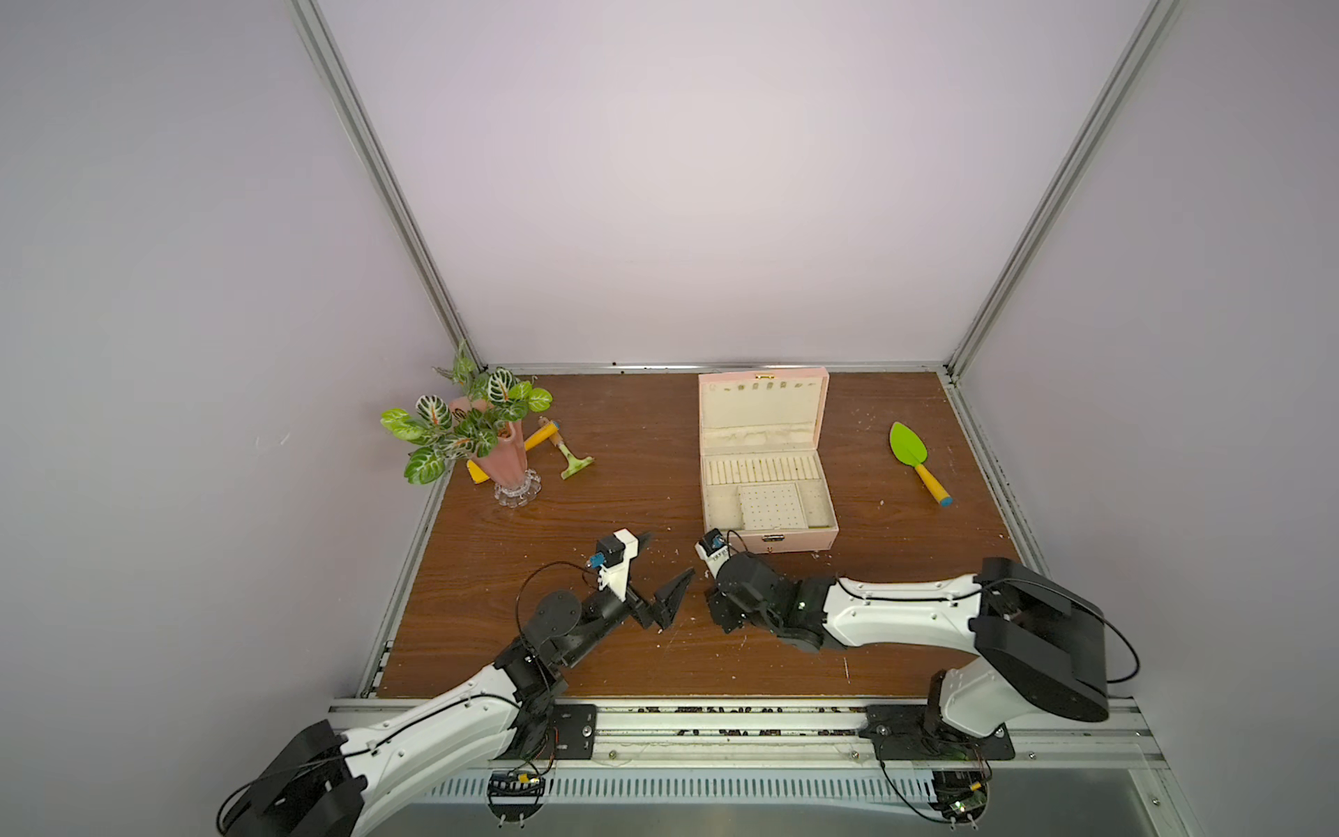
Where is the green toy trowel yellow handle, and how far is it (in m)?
(906, 446), 1.091 m
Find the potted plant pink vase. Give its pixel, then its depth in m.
(482, 424), 0.874 m
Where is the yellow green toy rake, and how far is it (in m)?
(575, 464), 1.056 m
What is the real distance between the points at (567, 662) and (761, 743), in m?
0.326
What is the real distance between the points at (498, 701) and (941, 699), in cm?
54.8
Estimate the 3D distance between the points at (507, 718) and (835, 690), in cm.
49.0
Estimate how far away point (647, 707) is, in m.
0.787
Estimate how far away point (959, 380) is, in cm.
126.5
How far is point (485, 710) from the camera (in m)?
0.566
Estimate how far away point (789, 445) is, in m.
0.992
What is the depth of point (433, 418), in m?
0.804
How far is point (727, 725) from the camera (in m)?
0.767
